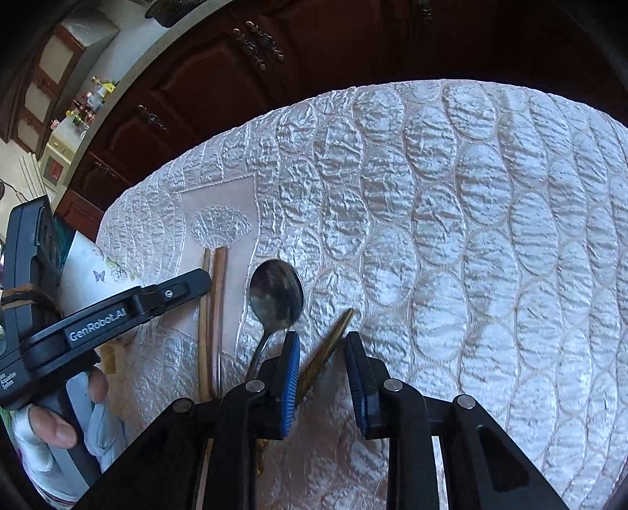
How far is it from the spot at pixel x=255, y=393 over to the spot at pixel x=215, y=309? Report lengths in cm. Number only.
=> 10.6
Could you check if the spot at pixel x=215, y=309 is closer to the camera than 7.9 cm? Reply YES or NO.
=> NO
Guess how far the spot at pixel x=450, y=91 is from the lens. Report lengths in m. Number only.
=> 0.094
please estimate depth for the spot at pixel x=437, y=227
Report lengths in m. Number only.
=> 0.116
